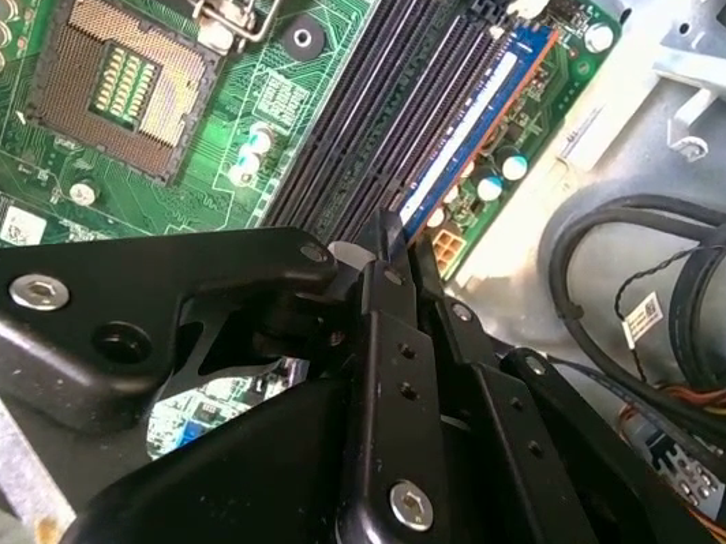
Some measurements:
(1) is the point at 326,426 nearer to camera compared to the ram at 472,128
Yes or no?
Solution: yes
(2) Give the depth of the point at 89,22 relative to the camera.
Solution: ~147mm
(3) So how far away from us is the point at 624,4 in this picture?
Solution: ~161mm
